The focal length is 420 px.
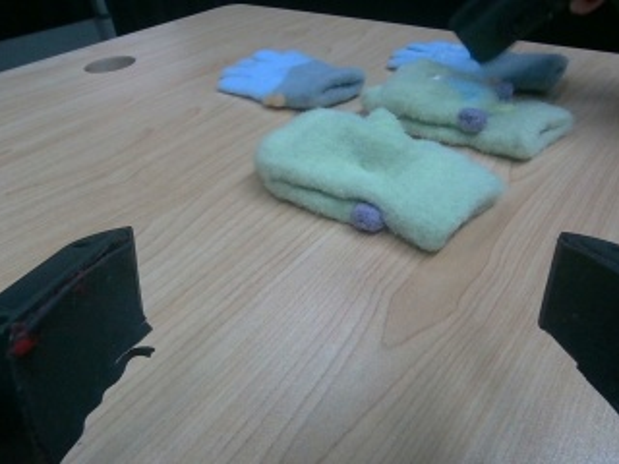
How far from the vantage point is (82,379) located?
0.071m

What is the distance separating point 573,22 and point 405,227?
0.382 metres

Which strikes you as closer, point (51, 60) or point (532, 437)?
point (532, 437)

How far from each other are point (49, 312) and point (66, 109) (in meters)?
0.330

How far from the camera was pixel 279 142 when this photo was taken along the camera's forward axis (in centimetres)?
21.6

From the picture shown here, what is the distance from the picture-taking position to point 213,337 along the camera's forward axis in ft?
0.510

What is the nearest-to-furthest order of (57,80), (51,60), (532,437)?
(532,437), (57,80), (51,60)

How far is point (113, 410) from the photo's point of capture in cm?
13.5

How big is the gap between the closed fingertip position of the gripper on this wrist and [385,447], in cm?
5.9

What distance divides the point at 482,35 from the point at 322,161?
0.408 ft

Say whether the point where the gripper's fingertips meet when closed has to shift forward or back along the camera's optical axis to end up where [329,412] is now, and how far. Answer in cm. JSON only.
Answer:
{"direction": "forward", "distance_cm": 1.8}

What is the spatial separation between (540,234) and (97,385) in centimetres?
18.7

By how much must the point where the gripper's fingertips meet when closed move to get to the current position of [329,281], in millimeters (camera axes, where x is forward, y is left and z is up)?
(61, -1, -13)

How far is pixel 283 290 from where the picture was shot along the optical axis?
172mm

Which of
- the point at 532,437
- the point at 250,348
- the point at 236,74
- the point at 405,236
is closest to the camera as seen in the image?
the point at 532,437

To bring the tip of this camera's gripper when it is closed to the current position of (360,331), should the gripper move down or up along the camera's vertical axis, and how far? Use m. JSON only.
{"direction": "down", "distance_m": 0.029}

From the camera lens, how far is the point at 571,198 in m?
0.212

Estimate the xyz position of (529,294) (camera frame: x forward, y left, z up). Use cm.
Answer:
(16.6, -8.6, -2.5)

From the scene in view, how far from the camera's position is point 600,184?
0.722 ft

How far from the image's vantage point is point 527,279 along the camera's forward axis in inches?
6.78

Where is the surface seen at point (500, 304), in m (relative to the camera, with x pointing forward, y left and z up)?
(0.162, -0.073, -0.028)

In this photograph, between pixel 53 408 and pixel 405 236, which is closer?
pixel 53 408

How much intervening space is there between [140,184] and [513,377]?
0.679ft

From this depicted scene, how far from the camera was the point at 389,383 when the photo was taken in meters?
0.139

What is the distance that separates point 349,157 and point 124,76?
0.918 feet

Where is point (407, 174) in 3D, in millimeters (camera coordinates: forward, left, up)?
(200, -46, 27)

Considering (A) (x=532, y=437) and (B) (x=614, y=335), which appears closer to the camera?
(B) (x=614, y=335)
